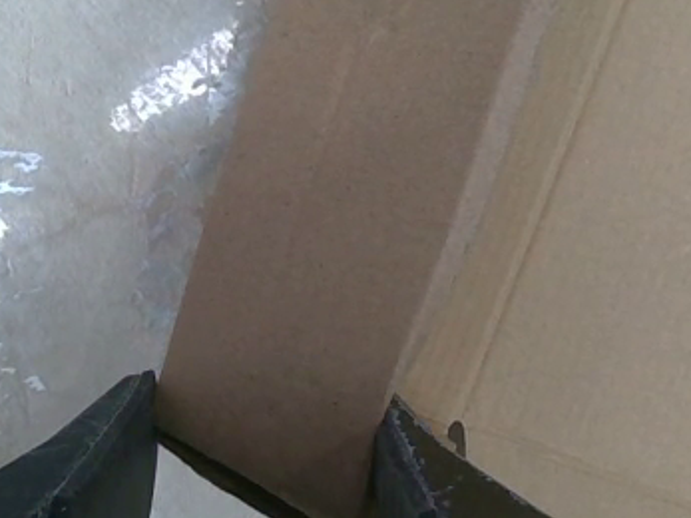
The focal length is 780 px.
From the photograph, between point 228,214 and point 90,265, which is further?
point 90,265

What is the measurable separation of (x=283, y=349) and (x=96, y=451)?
3.6 centimetres

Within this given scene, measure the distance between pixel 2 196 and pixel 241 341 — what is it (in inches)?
4.33

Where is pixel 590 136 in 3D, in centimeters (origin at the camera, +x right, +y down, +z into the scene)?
(6.6, -3.3, 21.5)

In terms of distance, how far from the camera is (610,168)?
0.706 ft

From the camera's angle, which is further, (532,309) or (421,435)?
(532,309)

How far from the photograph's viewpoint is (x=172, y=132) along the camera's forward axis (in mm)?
212

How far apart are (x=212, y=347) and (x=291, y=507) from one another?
0.100 feet

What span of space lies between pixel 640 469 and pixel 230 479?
0.445ft

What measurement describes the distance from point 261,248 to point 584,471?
138mm

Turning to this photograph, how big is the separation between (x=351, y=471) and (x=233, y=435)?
21 millimetres

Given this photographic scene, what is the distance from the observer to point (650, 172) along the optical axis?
215mm

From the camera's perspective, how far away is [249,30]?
0.213 metres

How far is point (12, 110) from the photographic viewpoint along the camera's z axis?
7.94 inches

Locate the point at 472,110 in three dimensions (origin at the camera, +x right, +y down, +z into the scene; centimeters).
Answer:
(1.8, -2.1, 11.4)

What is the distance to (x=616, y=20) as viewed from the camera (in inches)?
8.47

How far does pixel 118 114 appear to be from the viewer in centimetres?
20.8

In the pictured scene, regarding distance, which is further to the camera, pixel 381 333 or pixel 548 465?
pixel 548 465

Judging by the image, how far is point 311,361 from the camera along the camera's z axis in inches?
4.94

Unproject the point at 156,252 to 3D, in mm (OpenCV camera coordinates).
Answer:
(-53, -2, 215)

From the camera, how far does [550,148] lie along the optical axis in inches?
8.47
